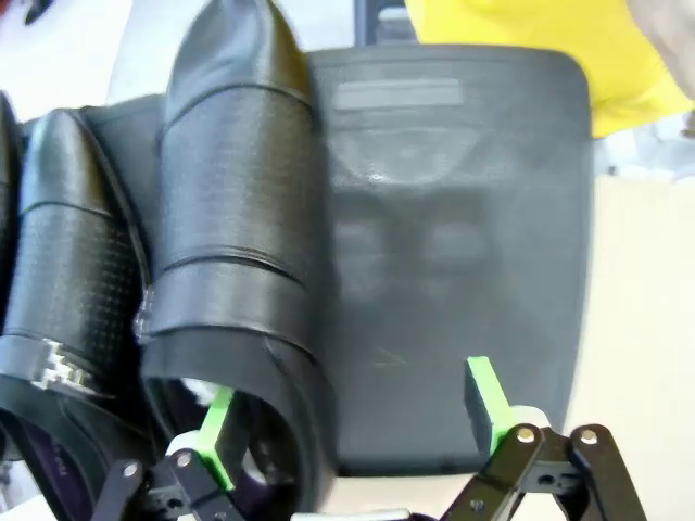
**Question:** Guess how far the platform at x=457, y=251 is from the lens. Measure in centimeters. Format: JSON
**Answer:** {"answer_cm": 20.0}

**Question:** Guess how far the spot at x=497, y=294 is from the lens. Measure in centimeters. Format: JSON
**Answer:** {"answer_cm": 20.3}

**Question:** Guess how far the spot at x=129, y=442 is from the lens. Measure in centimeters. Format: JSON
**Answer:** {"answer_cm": 17.8}

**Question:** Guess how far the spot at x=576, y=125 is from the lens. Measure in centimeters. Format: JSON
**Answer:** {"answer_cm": 17.5}

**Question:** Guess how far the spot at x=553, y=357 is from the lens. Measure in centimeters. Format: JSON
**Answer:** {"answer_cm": 20.6}

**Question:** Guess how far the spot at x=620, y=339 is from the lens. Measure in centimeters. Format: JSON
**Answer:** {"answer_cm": 27.2}

